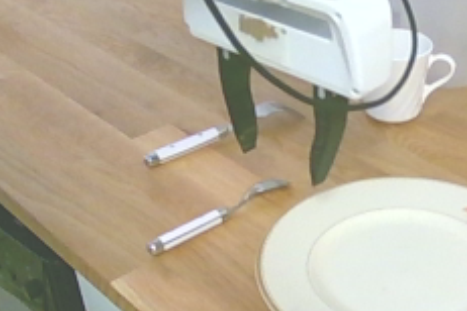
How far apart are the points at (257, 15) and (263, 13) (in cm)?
0.7
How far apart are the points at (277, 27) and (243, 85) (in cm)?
8.9
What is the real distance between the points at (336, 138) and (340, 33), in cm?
10.8
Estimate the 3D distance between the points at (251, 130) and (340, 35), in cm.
17.3
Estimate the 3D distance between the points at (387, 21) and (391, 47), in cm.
2.0
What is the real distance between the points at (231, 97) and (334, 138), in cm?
10.8
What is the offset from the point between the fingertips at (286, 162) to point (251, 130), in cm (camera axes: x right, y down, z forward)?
-3.1, -3.0, 1.0
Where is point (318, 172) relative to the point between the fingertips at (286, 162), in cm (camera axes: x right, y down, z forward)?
3.0, 1.3, -4.0
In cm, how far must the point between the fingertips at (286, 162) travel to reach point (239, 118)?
5.6
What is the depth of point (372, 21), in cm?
55.5
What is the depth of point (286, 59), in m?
0.609
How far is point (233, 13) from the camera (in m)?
0.625
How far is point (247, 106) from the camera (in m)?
0.689
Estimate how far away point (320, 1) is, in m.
0.547
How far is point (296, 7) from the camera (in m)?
0.581
